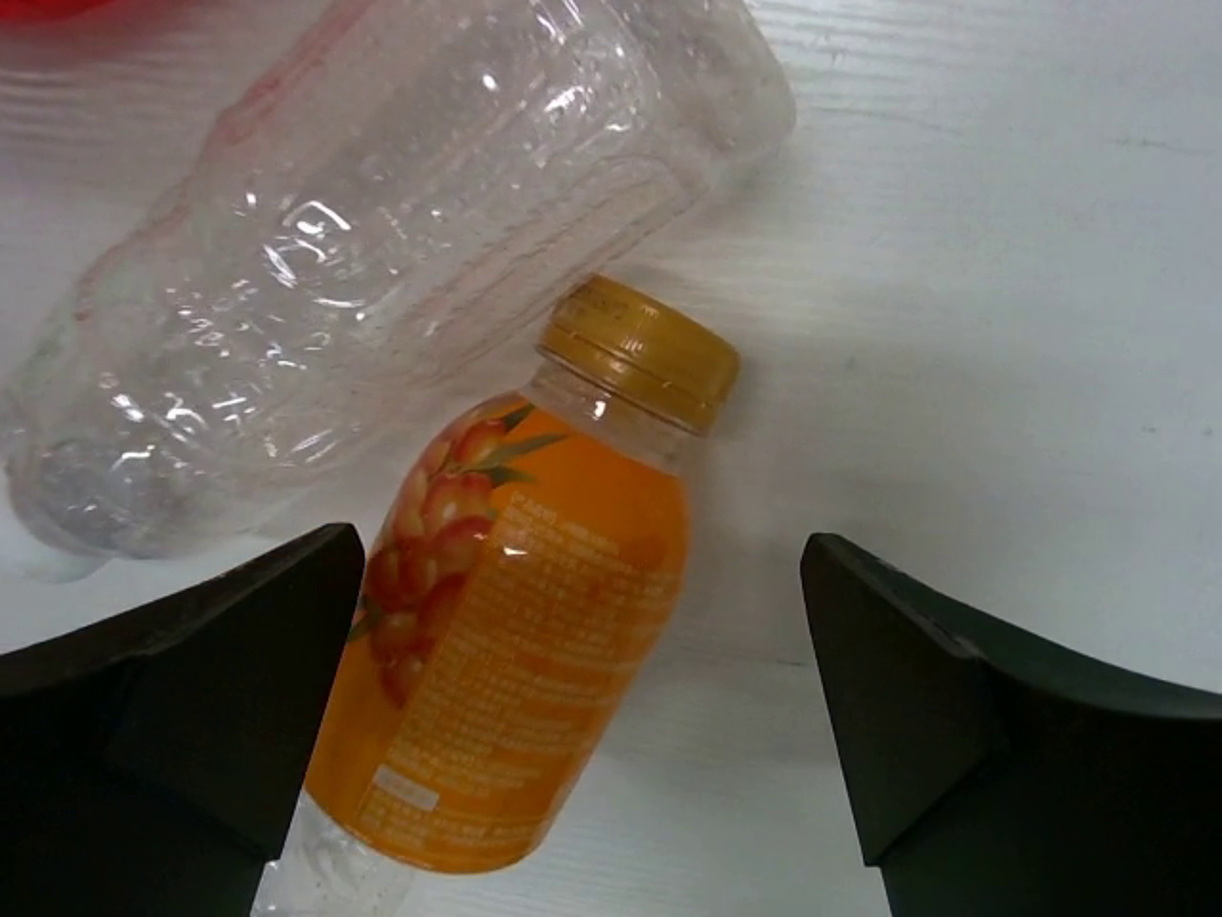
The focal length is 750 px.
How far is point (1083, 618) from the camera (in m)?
0.180
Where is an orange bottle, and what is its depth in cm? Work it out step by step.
Position in the image: (524, 574)
Endpoints: (385, 853), (659, 304)
Size in pixels = sqrt((659 - 385)^2 + (853 - 304)^2) = 614 px
Physical size ≈ 11.4 cm
Depth = focal length * physical size / size in pixels = 750 * 11.4 / 614 = 13.9 cm
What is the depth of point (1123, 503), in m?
0.169
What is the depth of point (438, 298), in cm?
18.2
